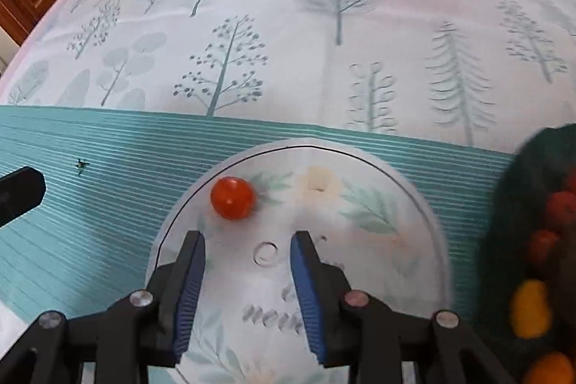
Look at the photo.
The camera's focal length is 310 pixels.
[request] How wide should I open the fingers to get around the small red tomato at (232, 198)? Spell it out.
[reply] thirty millimetres
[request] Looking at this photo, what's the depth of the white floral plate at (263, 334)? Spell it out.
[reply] one hundred sixty-nine millimetres
